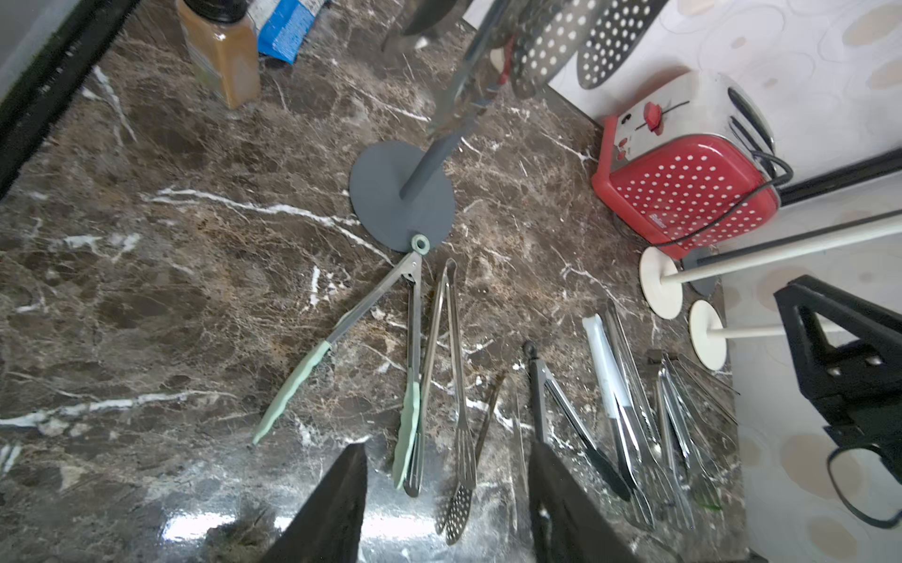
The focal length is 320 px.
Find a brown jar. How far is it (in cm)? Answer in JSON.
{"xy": [217, 26], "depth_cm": 24.5}
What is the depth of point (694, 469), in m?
0.566
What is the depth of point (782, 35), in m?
0.491
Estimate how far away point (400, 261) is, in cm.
36.0
